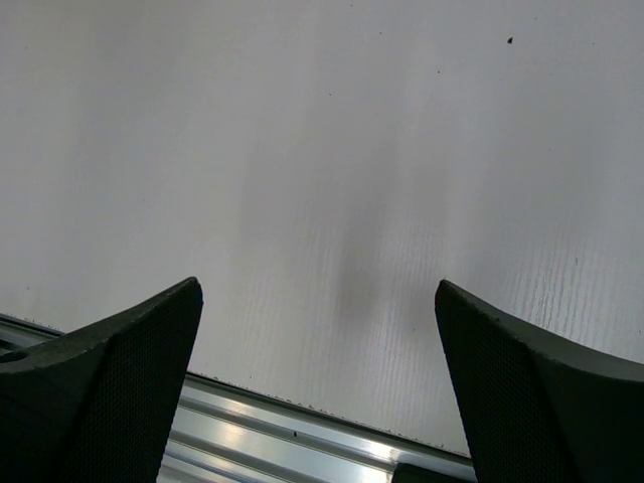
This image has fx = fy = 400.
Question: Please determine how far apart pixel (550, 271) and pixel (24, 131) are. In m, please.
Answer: 0.501 meters

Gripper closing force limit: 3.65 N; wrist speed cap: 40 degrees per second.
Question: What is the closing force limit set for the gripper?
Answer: The gripper's closing force limit is 3.65 N.

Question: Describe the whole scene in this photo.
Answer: A plain, pale grey surface with a few tiny dark specks fills most of the view. Two dark, textured gripper fingers reach in from the lower left and lower right. Shiny metallic rails or ridges run along the bottom edge between and behind them.

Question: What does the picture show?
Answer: It shows two dark gripper fingers in front of a mostly bare grey surface bordered by shiny metal strips.

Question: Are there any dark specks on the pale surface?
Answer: Yes, a few small dark specks are scattered on it.

